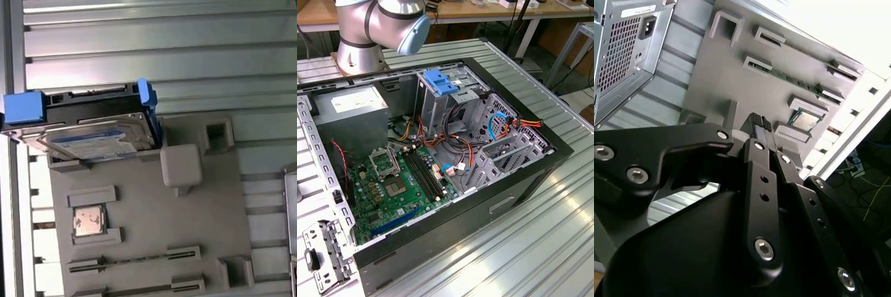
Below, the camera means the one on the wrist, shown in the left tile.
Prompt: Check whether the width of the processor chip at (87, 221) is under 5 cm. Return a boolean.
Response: true

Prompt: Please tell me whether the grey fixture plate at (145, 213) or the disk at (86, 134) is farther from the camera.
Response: the grey fixture plate

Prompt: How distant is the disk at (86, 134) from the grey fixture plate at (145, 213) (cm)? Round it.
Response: 14 cm

